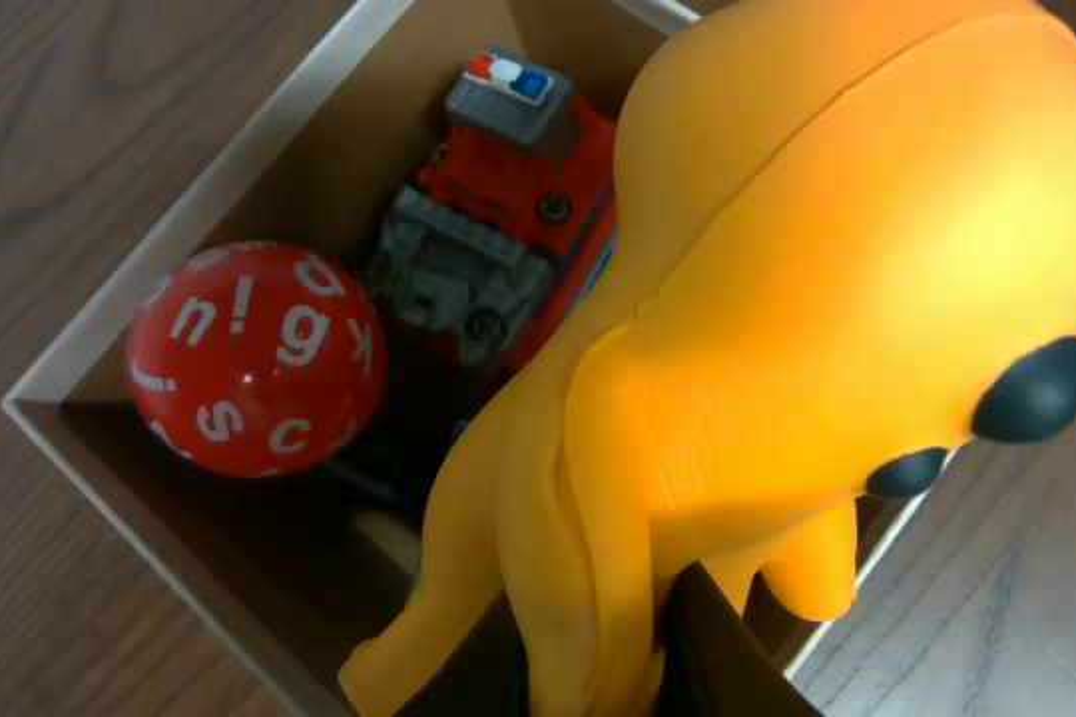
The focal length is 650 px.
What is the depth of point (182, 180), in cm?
28.5
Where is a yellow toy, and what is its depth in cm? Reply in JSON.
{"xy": [863, 285], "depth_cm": 7.6}
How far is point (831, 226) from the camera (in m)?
0.075
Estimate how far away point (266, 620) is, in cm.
15.7
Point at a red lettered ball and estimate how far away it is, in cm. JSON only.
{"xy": [258, 367], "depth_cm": 15.2}
